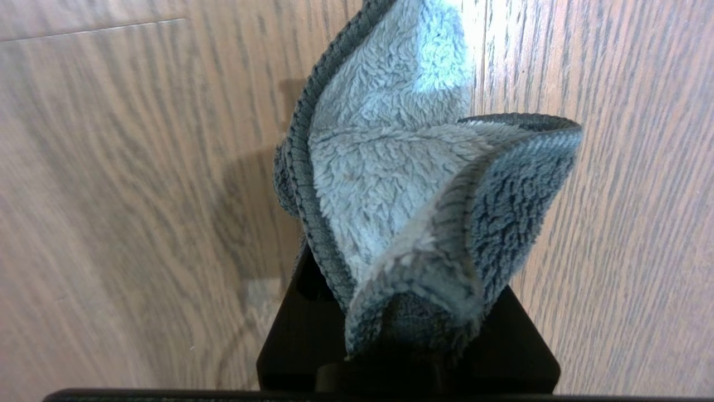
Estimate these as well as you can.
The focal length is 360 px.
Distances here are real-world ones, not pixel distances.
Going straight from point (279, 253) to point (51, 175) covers 12.3 cm.
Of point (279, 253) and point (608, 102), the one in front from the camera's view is point (608, 102).
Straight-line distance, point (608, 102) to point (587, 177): 3.9 cm.
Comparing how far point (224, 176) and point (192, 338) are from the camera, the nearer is point (224, 176).
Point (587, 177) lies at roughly 18.9 cm from the camera.
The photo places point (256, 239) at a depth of 20.3 cm.
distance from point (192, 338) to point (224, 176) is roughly 12.2 cm
